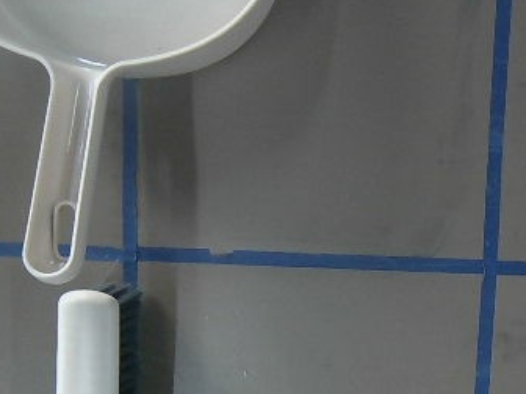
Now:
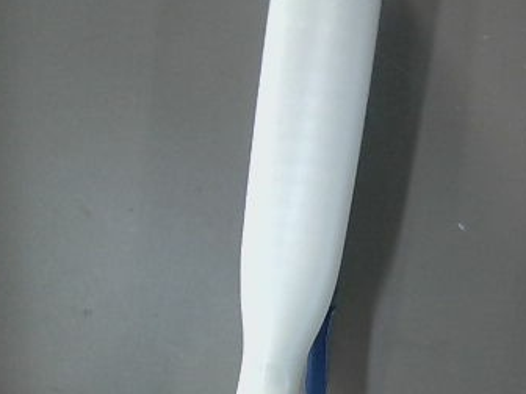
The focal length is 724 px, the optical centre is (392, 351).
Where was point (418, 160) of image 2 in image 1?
[175, 391]
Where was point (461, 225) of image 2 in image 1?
out of view
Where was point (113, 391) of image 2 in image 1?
out of view
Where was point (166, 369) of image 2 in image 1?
out of view
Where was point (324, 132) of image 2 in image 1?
out of view
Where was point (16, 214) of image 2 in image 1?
out of view
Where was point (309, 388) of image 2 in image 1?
out of view
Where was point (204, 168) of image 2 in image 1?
out of view
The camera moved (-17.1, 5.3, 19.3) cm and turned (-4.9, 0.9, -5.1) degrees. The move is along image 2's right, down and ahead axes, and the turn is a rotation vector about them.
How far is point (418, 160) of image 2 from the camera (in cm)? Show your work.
Match in image 1: (175, 391)
Lens distortion: small
Without the rotation = (175, 391) rotated by (4.9, -0.9, 5.1) degrees = (163, 309)
Parallax in x = 163 - 418 = -255 px
Pixels from centre = 163 - 392 = -229 px
Depth = (focal length · move right - pixels from centre · move ahead) / parallax = (724 · (-17.1) - (-229) · 19.3) / (-255) = (-12380.4 - (-4419.7)) / (-255) = -7960.7 / (-255) = 31.2 cm
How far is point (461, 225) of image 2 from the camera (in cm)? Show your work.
Match in image 1: out of view, so can't triangulate
Depth by eye ≈ 31.7 cm
